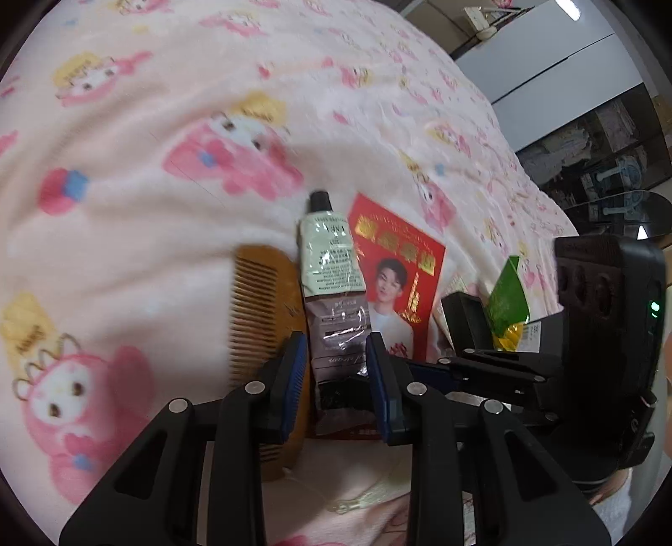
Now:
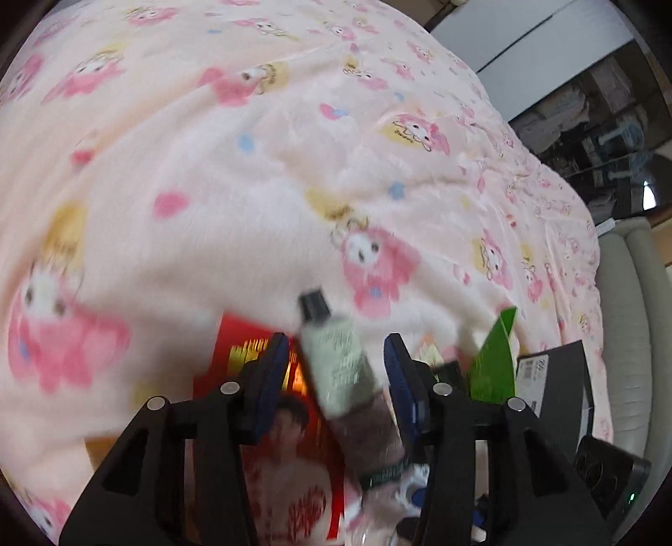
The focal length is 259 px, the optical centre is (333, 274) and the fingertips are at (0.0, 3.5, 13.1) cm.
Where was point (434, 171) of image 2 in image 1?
[462, 165]
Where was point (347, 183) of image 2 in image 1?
[413, 155]
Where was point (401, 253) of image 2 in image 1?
[445, 203]
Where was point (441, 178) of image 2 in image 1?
[465, 171]
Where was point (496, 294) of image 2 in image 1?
[501, 260]
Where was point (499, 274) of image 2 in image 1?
[502, 250]
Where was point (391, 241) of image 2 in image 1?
[440, 194]
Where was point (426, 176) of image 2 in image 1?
[457, 166]
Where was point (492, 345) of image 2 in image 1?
[504, 282]
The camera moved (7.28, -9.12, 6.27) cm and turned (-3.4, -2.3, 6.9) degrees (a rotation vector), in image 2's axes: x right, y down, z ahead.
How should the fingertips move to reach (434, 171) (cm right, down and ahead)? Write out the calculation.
Match in image 1: (462, 165)
Lens distortion: too large to triangulate
Estimated depth ≈ 24.3 cm
Right of the camera ≈ 10.6 cm
Down from the camera ≈ -10.9 cm
Offset = (right, down, depth) - fingertips = (10.6, -10.9, 24.3) - (0.0, 3.5, 13.1) = (10.6, -14.4, 11.2) cm
Between the fingers? no
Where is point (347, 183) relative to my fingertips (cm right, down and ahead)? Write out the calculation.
Match in image 1: (413, 155)
Lens distortion: too large to triangulate
Estimated depth ≈ 18.4 cm
Right of the camera ≈ 1.0 cm
Down from the camera ≈ -6.7 cm
Offset = (right, down, depth) - fingertips = (1.0, -6.7, 18.4) - (0.0, 3.5, 13.1) = (1.0, -10.2, 5.3) cm
Between the fingers? no
